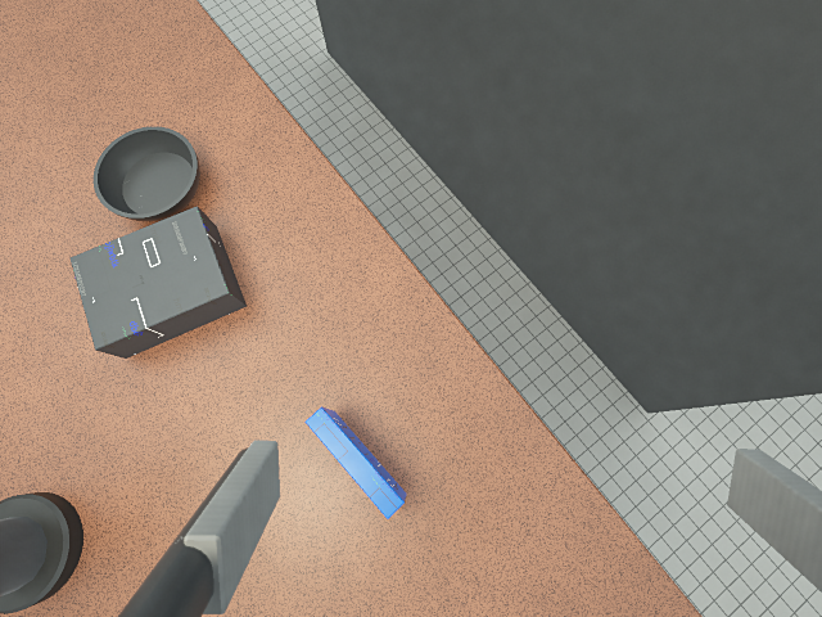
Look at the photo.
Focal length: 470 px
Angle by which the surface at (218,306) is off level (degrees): 90
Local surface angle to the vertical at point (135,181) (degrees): 90
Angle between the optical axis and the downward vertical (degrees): 16
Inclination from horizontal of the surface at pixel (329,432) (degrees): 0
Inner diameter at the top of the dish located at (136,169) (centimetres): 9.6
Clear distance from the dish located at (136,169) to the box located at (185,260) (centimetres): 2.0
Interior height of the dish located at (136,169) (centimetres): 2.5
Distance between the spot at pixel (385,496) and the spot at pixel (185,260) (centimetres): 27.2
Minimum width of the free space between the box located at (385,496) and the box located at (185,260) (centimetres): 13.5
